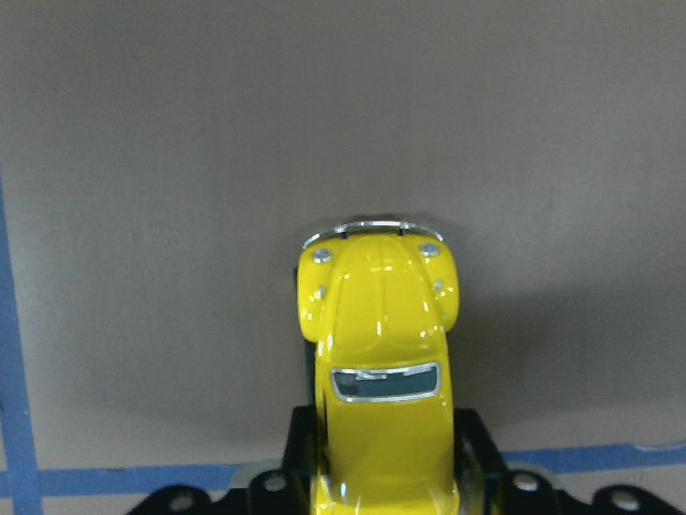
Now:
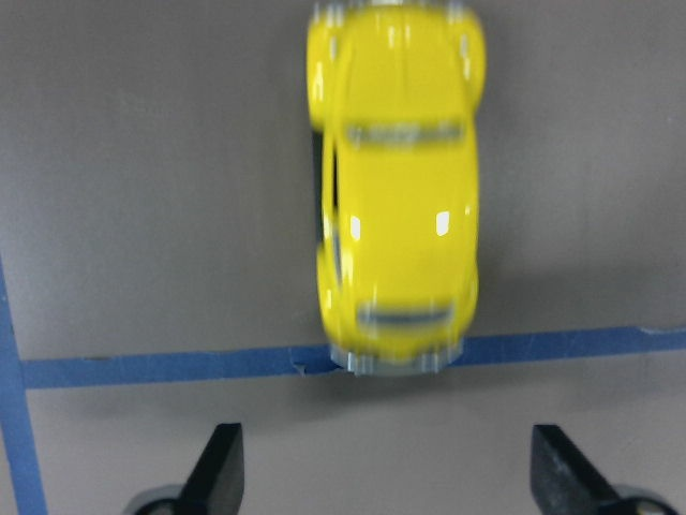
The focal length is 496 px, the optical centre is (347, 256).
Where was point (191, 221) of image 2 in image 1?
[207, 343]
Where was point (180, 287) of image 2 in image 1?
[195, 403]
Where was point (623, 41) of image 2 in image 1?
[619, 182]
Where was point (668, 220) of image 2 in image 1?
[662, 345]
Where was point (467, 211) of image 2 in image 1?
moved
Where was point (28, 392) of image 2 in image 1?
[45, 499]
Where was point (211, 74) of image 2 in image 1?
[232, 209]
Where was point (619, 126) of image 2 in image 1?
[615, 259]
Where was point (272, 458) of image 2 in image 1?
out of view
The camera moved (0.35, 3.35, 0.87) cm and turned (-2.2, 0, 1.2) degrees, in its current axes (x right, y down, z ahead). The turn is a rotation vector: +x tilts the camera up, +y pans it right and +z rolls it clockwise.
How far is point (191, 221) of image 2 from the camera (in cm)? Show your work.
In image 1: (207, 343)
Lens distortion: small
Without the rotation = (207, 343) rotated by (2.2, 0, -1.2) degrees = (209, 326)
Parallax in y = 326 − 221 = 105 px
Pixels from centre = 326 − 256 = 70 px
Depth = (focal length × move down − pixels from centre × move ahead) ÷ parallax = (496 × 3.35 − 70 × 0.87) ÷ 105 = (1661.6 − 60.9) ÷ 105 = 1600.7 ÷ 105 = 15.2 cm
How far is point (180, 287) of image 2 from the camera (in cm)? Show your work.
In image 1: (195, 403)
Lens distortion: small
Without the rotation = (195, 403) rotated by (2.2, 0, -1.2) degrees = (199, 386)
Parallax in y = 386 − 287 = 99 px
Pixels from centre = 386 − 256 = 130 px
Depth = (focal length × move down − pixels from centre × move ahead) ÷ parallax = (496 × 3.35 − 130 × 0.87) ÷ 99 = (1661.6 − 113.1) ÷ 99 = 1548.5 ÷ 99 = 15.6 cm
